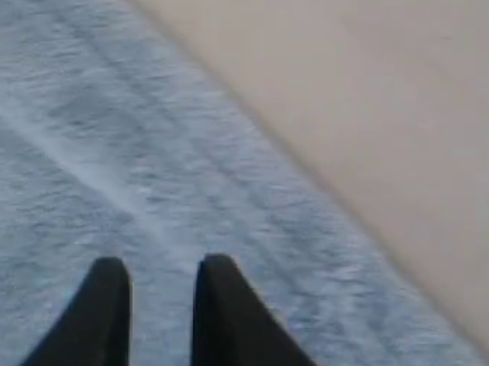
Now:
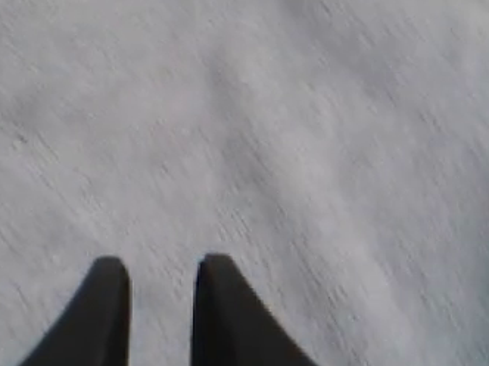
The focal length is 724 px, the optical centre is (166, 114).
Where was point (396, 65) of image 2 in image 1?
out of view
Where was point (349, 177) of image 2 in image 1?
out of view
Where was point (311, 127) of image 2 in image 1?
out of view
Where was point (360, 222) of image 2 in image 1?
out of view
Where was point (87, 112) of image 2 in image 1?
out of view
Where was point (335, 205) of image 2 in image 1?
out of view
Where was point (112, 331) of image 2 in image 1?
on the gripper
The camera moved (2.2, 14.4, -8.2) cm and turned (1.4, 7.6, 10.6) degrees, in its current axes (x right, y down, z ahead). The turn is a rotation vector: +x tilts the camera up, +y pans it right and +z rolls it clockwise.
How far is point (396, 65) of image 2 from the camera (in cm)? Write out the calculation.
Same point in image 1: out of view, so can't triangulate
Depth by eye ≈ 22.0 cm
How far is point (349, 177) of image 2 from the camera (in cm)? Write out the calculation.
Same point in image 1: out of view, so can't triangulate
Depth by eye ≈ 21.5 cm
